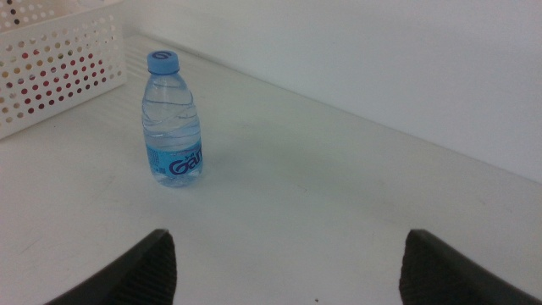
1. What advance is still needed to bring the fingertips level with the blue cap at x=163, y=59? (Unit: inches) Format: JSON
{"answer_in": 12.0}
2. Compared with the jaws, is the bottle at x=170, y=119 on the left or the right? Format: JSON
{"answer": "left"}
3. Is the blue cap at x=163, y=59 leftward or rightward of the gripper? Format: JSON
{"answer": "left"}
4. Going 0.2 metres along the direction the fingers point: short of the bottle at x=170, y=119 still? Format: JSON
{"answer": true}
